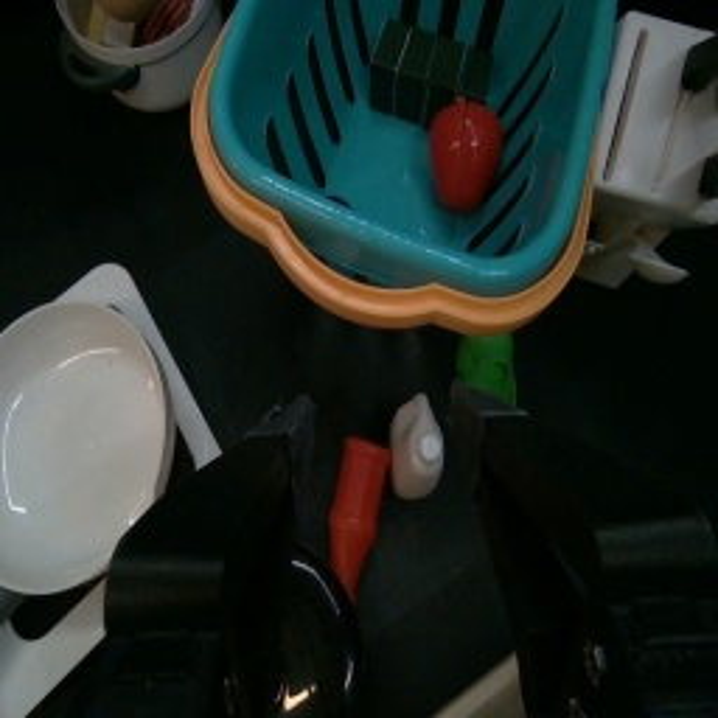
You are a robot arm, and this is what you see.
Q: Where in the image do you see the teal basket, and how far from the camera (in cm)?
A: (391,172), 33.2 cm
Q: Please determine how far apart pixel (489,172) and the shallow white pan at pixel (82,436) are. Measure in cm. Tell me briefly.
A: Just about 28.4 cm.
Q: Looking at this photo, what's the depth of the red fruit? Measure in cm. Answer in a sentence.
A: It's about 29.2 cm away.
